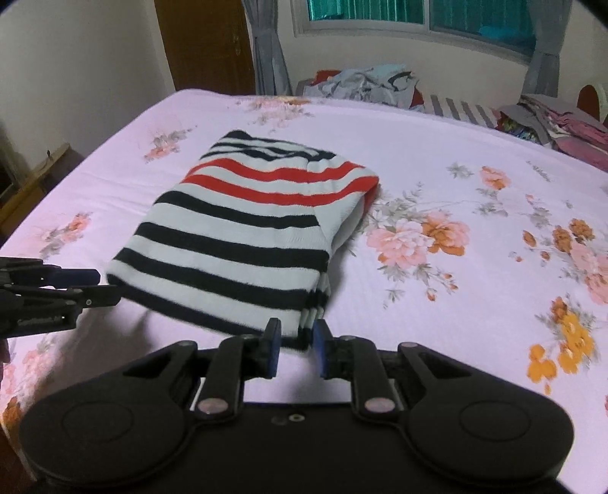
The spot at (214, 304) has a depth from the camera of 220 mm.
The depth of the brown door at (205, 46) minus the depth of the spot at (371, 83) comes out to 498 mm.
The Euclidean distance from the spot at (482, 122) to the spot at (472, 311) measures 1459 mm.
Along the camera's viewing axis, the spot at (482, 122) is 1152 mm out.
The spot at (488, 135) and the brown door at (205, 46) sit about 2183 mm from each other.
From the lens, the spot at (501, 142) is about 423 mm away.
The distance from the camera to the spot at (472, 311) exceeds that to the spot at (106, 461) by 187 mm.
Relative to the camera, the spot at (488, 135) sits at a depth of 441 mm.
